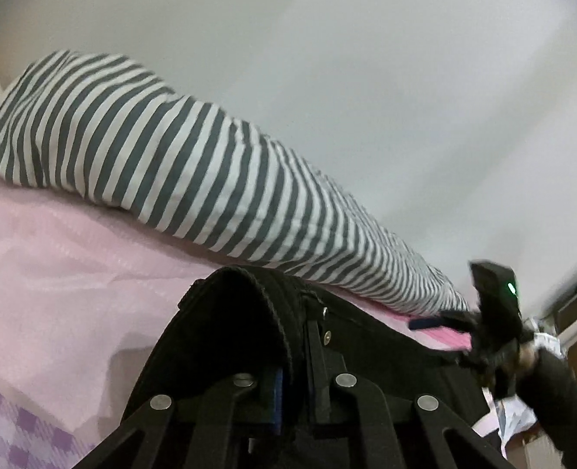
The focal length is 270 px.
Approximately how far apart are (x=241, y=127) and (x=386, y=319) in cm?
35.0

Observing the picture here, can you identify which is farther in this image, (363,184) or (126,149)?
(363,184)

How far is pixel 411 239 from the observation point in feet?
1.741

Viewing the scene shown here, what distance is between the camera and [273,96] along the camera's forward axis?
1.121 feet

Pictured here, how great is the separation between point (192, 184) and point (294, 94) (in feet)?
0.756

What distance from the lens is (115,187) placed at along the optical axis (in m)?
0.174

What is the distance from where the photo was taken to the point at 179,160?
0.620ft

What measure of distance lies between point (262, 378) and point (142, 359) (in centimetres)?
12.9

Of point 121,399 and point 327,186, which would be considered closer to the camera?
point 121,399

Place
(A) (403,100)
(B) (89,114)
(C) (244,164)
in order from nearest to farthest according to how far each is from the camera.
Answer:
(B) (89,114)
(C) (244,164)
(A) (403,100)

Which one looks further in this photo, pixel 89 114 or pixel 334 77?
pixel 334 77

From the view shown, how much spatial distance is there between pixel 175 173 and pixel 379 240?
0.870ft

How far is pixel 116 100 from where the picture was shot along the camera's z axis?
6.41 inches

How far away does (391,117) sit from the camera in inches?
14.46

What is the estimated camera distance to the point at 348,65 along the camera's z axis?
317 mm

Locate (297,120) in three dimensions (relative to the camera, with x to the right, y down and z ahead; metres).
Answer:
(0.012, -0.167, 0.368)

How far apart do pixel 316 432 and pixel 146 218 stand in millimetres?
197

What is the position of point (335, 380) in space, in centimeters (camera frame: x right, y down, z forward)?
(1.4, 4.5, 7.3)

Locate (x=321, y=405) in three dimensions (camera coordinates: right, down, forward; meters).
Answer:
(0.009, 0.048, 0.063)

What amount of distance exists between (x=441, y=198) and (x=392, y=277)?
24.7 centimetres

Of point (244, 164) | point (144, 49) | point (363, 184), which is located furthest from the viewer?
point (363, 184)

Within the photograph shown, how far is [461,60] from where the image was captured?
11.58 inches

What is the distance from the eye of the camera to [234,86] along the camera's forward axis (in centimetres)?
32.7
